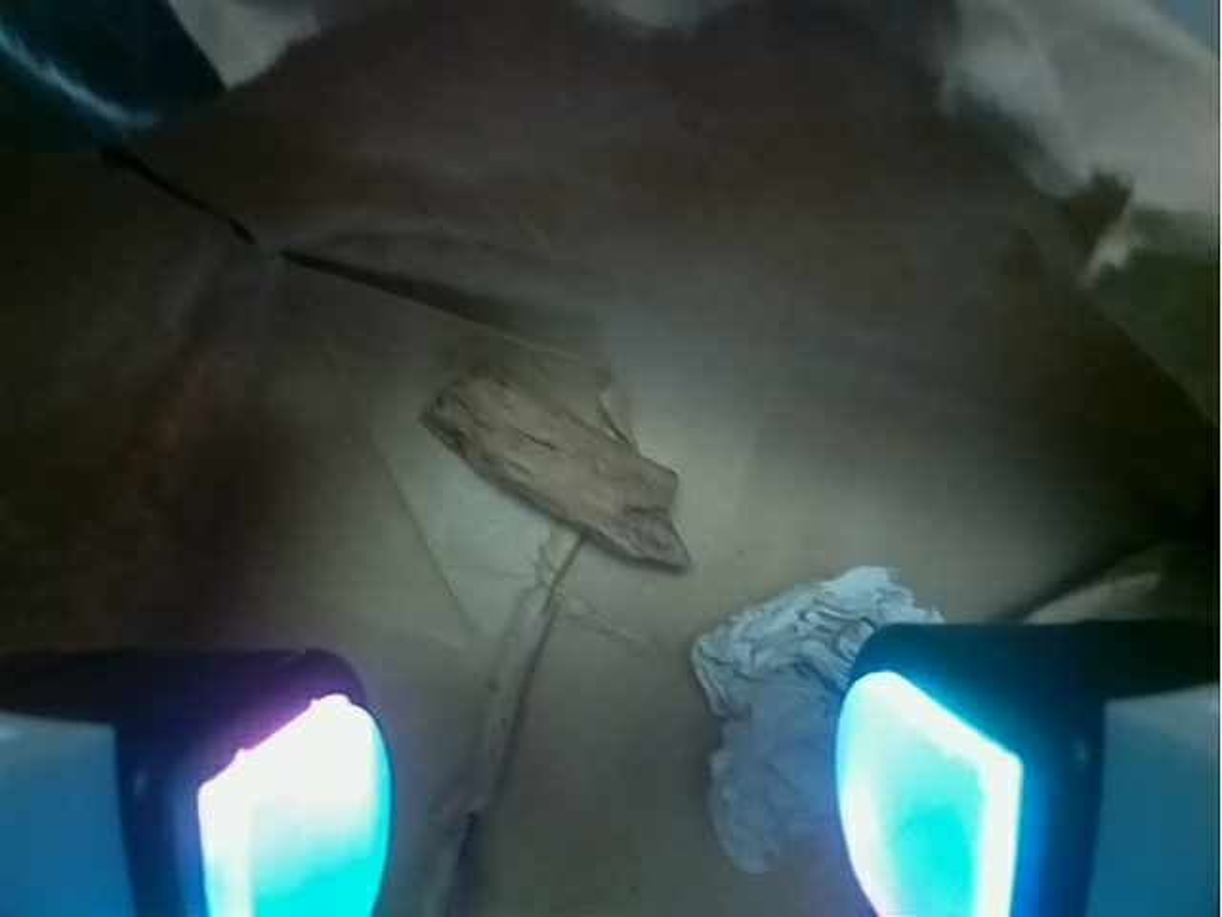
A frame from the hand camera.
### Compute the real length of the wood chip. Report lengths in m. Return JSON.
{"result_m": 0.064}

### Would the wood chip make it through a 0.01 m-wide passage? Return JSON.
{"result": false}

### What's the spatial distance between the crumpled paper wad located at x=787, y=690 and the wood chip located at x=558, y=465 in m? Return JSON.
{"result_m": 0.068}

